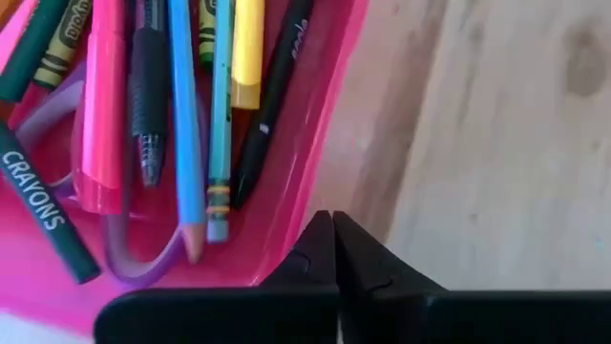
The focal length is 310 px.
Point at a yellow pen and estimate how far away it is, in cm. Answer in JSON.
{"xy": [249, 48], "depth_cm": 11.4}
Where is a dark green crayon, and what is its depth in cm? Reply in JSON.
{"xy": [43, 215], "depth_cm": 9.9}
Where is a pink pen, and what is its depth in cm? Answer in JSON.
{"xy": [106, 106], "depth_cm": 10.2}
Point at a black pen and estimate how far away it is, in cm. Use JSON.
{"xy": [272, 106], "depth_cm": 12.3}
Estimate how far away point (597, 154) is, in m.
0.130
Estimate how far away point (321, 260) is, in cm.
7.0
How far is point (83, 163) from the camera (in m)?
0.100
